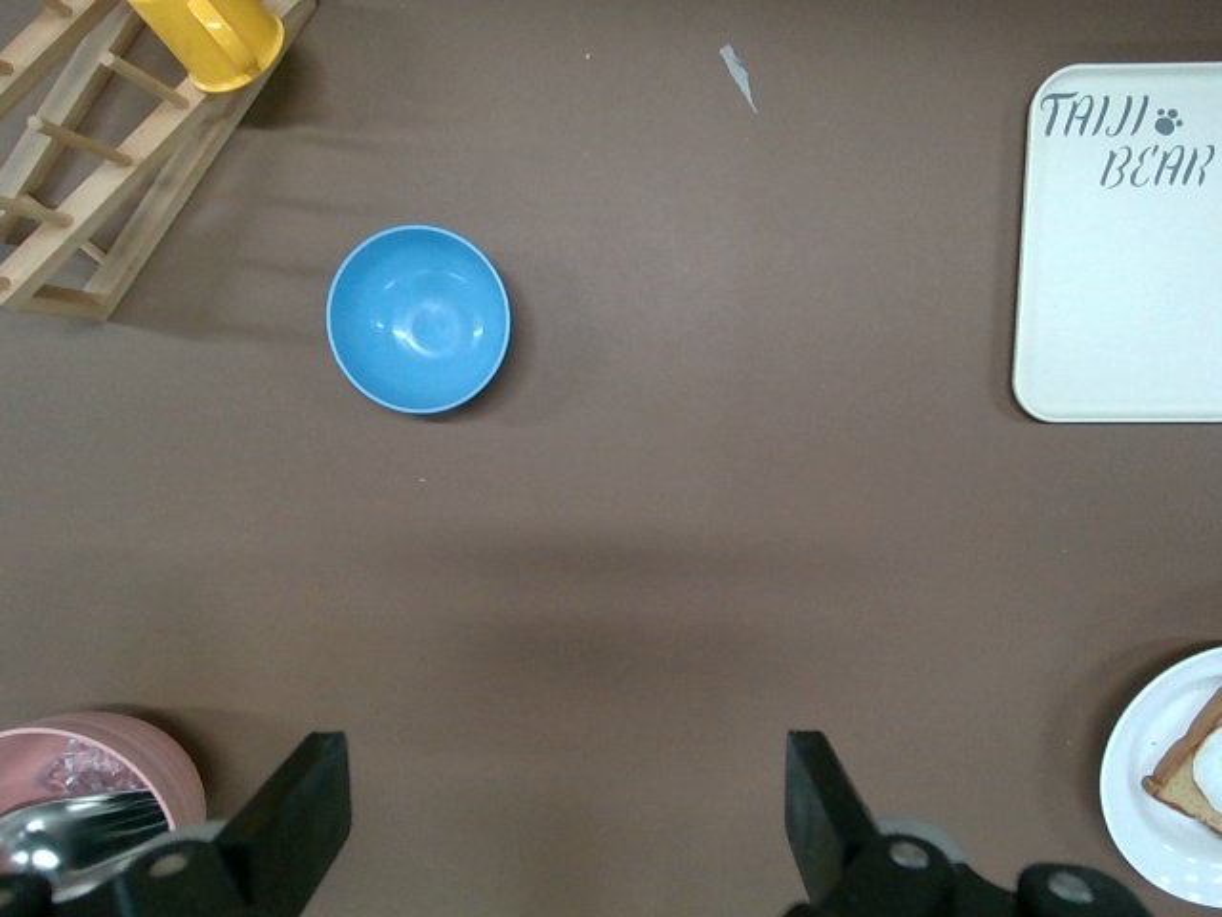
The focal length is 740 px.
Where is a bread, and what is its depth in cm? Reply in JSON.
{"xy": [1186, 782], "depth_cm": 58.9}
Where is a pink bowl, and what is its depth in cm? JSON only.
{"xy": [125, 736], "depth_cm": 57.1}
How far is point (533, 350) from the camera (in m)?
0.587
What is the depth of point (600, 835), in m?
0.634
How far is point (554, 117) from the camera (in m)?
0.565
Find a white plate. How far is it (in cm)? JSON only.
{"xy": [1117, 333], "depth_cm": 57.2}
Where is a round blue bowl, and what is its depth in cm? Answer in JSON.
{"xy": [417, 304], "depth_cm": 57.0}
